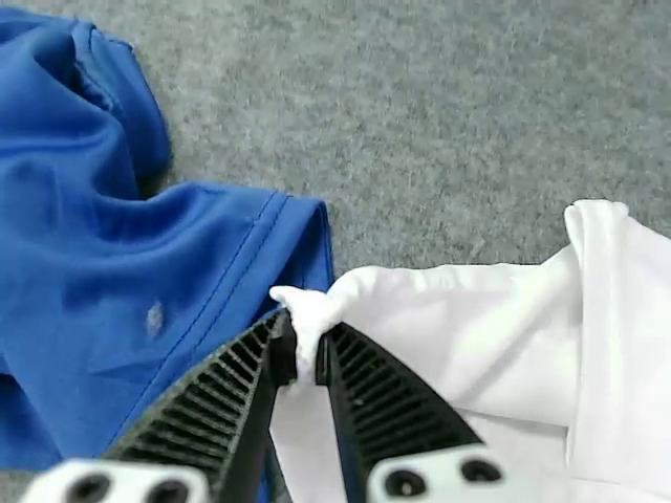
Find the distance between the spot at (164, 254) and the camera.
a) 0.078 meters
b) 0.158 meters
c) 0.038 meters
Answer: b
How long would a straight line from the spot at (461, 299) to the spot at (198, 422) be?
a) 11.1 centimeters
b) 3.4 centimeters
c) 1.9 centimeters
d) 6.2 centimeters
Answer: a
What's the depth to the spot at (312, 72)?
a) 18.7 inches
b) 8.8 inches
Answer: b
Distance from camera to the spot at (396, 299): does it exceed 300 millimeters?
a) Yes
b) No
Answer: b
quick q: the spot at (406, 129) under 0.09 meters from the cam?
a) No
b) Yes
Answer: a
